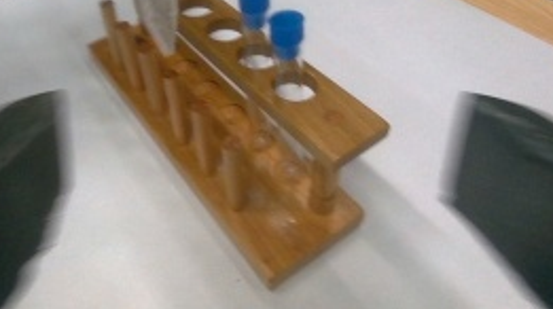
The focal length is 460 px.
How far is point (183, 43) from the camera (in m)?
0.381
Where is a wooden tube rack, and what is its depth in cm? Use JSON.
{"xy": [257, 147], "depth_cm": 29.2}
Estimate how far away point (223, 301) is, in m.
0.238
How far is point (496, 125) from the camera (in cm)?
7.4
